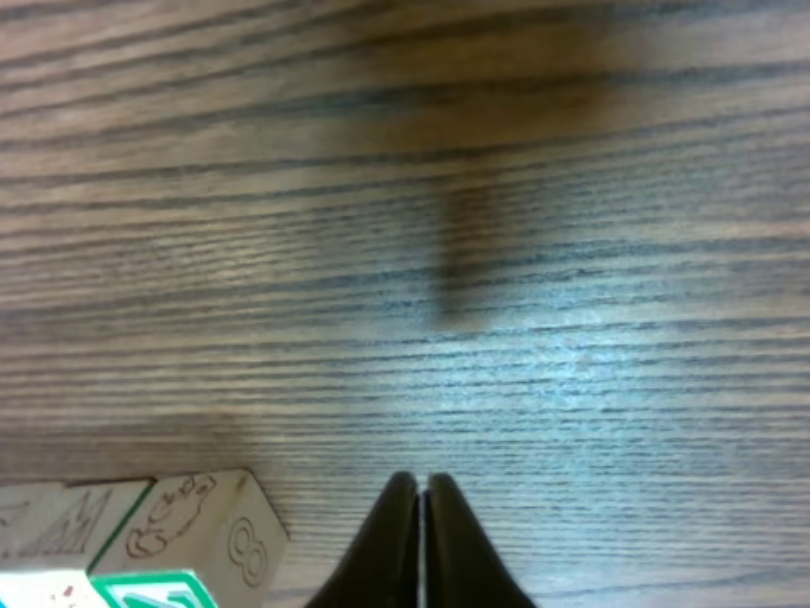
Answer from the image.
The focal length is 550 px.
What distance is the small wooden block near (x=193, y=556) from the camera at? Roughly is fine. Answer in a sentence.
That's 123 millimeters.
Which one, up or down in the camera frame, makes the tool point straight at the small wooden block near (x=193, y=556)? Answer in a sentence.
Go down to aim at the small wooden block near (x=193, y=556).
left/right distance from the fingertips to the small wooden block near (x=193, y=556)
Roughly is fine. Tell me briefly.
Something like 51 millimeters left.
